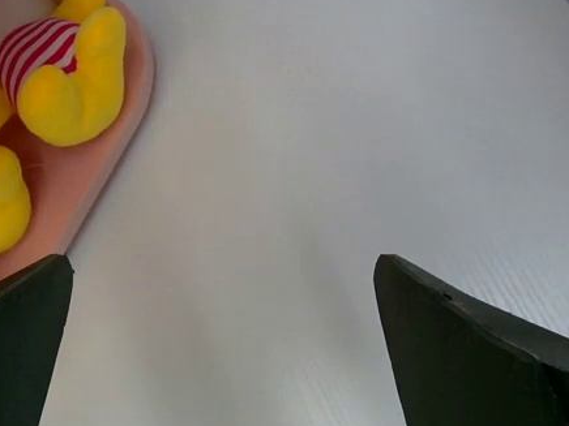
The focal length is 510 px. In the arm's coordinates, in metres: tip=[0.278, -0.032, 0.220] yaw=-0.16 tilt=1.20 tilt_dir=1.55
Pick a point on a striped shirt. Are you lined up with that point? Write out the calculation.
Striped shirt: at (42, 42)
Going straight down, the gripper lands at: (332, 316)
Error right in the picture ~ -0.165 m
Error up in the picture ~ 0.174 m
Picture right, in the arm's axes = (cos(yaw), sin(yaw)) = (cos(-0.16), sin(-0.16)) = (0.987, -0.159)
Picture up, in the arm's axes = (-sin(yaw), cos(yaw)) = (0.159, 0.987)
Move = error right * picture right + error up * picture up = -0.165 * (0.987, -0.159) + 0.174 * (0.159, 0.987) = (-0.135, 0.198) m
Target = tip + move = (0.278, -0.032) + (-0.135, 0.198) = (0.143, 0.166) m
Length of the move = sqrt((-0.135)**2 + 0.198**2) = 0.240 m
Lined up (within 0.02 m)? 0.240 >= 0.02, so no
